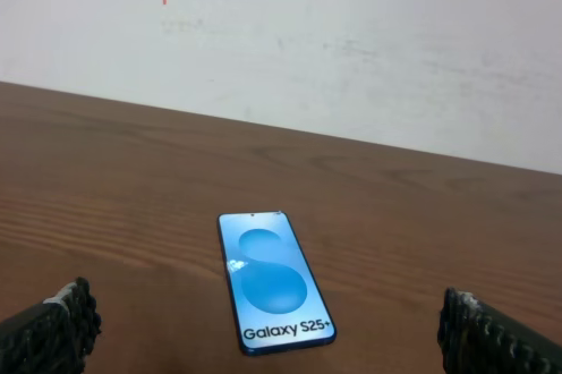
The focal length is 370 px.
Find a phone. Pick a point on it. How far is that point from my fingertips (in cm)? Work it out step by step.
Where the fingertips would meet: pixel (267, 312), depth ≈ 9.5 cm
Phone: pixel (282, 316), depth ≈ 28.6 cm
Ahead = object depth - fingertip depth = 28.6 - 9.5 = 19.1 cm
Right of the fingertips ≈ 1.0 cm
Down from the fingertips ≈ 7.1 cm
Total distance = sqrt(ahead^2 + right^2 + down^2) = sqrt(19.1^2 + 1.0^2 + 7.1^2) = 20.4 cm
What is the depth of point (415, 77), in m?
0.568
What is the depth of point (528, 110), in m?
0.584
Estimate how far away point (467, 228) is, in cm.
44.8
